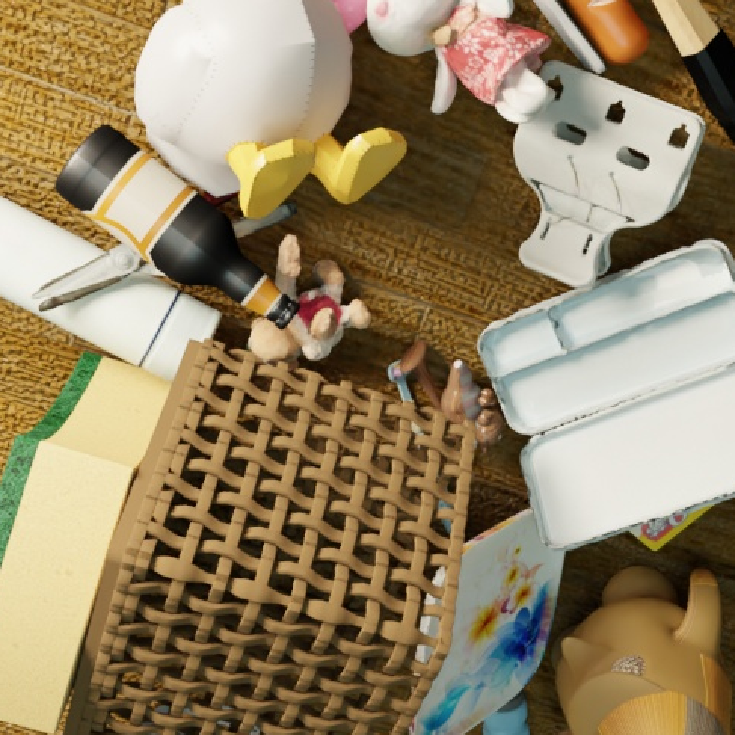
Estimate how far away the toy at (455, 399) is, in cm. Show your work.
Opposite edges: (404, 354), (504, 427)
Actual size across the line of sight ≈ 9.6 cm
Apparent size = √((504 - 404)² + (427 - 354)²) = 124 px
Focal length ≈ 1380 px
Depth = focal length × actual size / apparent size = 1380 × 9.6 / 124 = 106.8 cm
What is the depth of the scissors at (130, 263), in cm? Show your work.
Opposite edges: (34, 298), (292, 203)
Actual size across the line of sight ≈ 19.6 cm
Apparent size = √((292 - 34)² + (298 - 203)²) = 275 px
Depth = focal length × actual size / apparent size = 1380 × 19.6 / 275 = 98.4 cm
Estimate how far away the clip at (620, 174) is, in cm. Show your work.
Opposite edges: (627, 87), (553, 279)
Actual size across the line of sight ≈ 14.7 cm
Apparent size = √((627 - 553)² + (279 - 87)²) = 206 px
Depth = focal length × actual size / apparent size = 1380 × 14.7 / 206 = 98.5 cm
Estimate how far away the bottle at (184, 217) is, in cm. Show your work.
Opposite edges: (41, 304), (295, 306)
Actual size across the line of sight ≈ 17.6 cm
Apparent size = √((295 - 41)² + (306 - 304)²) = 254 px
Depth = focal length × actual size / apparent size = 1380 × 17.6 / 254 = 95.6 cm
